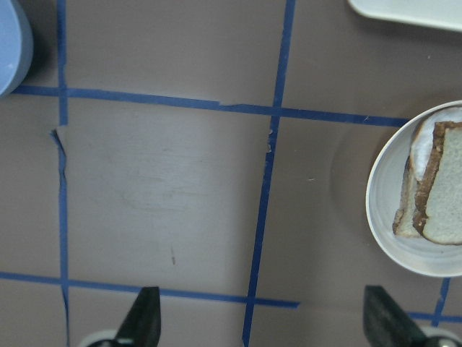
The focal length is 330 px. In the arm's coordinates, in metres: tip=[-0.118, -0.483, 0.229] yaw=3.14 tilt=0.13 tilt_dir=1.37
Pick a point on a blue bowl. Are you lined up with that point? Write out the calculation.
Blue bowl: at (16, 43)
Spot straight below the gripper: (248, 176)
Gap right in the image ≈ -0.254 m
Gap up in the image ≈ 0.154 m
Image right, in the arm's axes = (cos(yaw), sin(yaw)) = (cos(3.14), sin(3.14)) = (-1.000, 0.002)
Image up, in the arm's axes = (-sin(yaw), cos(yaw)) = (-0.002, -1.000)
Move = gap right * image right + gap up * image up = -0.254 * (-1.000, 0.002) + 0.154 * (-0.002, -1.000) = (0.254, -0.155) m
Goal = tip + move = (-0.118, -0.483) + (0.254, -0.155) = (0.136, -0.638) m
Length of the move = sqrt(0.254^2 + (-0.155)^2) = 0.298 m
Lined up (within 0.02 m)? 0.298 >= 0.02, so no
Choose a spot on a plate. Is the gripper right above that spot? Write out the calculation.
Plate: at (424, 256)
Spot straight below the gripper: (248, 176)
Gap right in the image ≈ 0.214 m
Gap up in the image ≈ -0.101 m
Image right, in the arm's axes = (cos(yaw), sin(yaw)) = (cos(3.14), sin(3.14)) = (-1.000, 0.002)
Image up, in the arm's axes = (-sin(yaw), cos(yaw)) = (-0.002, -1.000)
Move = gap right * image right + gap up * image up = 0.214 * (-1.000, 0.002) + (-0.101) * (-0.002, -1.000) = (-0.214, 0.101) m
Goal = tip + move = (-0.118, -0.483) + (-0.214, 0.101) = (-0.332, -0.382) m
Length of the move = sqrt((-0.214)^2 + 0.101^2) = 0.237 m
Lined up (within 0.02 m)? 0.237 >= 0.02, so no
